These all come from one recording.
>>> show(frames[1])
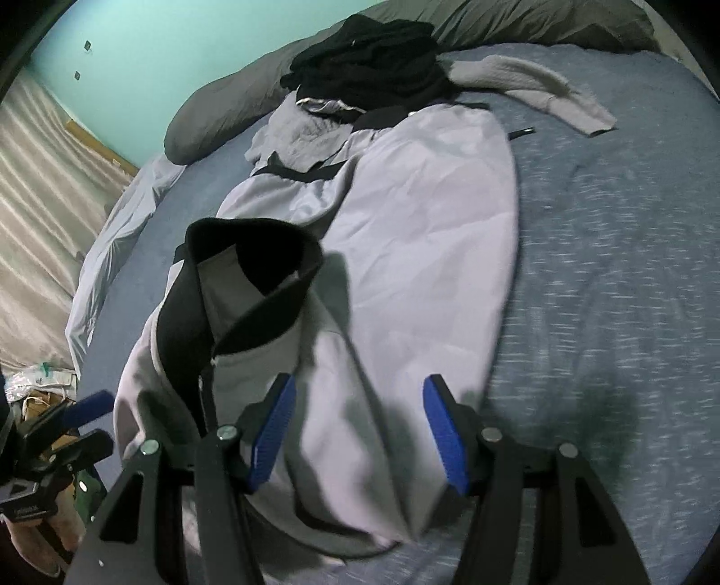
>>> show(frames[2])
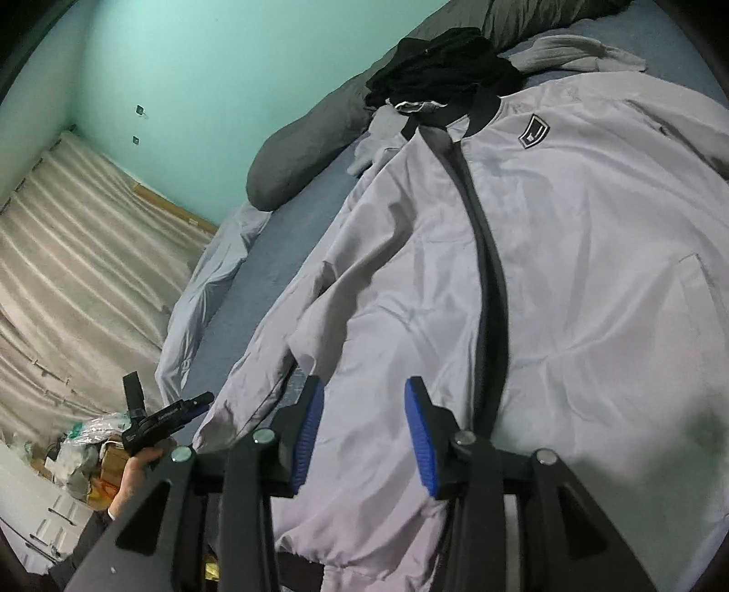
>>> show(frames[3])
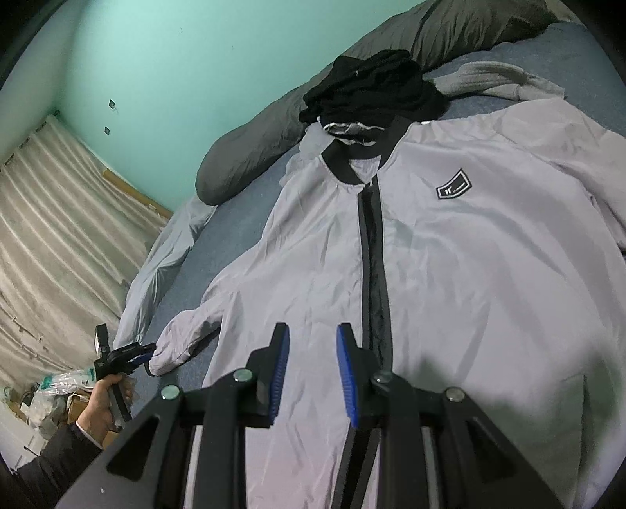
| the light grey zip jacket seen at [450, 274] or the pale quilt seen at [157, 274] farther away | The pale quilt. |
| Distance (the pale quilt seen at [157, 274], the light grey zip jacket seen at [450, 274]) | 107.0 cm. |
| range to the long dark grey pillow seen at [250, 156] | 81.2 cm. |
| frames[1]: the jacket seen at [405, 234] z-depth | 20.3 cm. |
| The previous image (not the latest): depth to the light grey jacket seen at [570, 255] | 14.2 cm. |
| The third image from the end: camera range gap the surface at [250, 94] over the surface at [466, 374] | 44.0 cm. |
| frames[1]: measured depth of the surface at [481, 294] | 16.6 cm. |
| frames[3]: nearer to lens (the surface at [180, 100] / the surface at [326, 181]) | The surface at [326, 181]. |
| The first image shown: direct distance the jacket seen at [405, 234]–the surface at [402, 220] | 1.4 cm. |
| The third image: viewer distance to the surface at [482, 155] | 16.7 cm. |
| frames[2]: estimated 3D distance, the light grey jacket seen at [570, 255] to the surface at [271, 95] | 124.9 cm. |
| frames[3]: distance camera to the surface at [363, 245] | 24.6 cm. |
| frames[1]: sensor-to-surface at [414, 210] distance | 20.4 cm. |
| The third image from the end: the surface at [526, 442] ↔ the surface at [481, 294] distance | 9.8 cm. |
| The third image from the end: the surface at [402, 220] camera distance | 20.8 cm. |
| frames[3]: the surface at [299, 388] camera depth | 20.7 cm. |
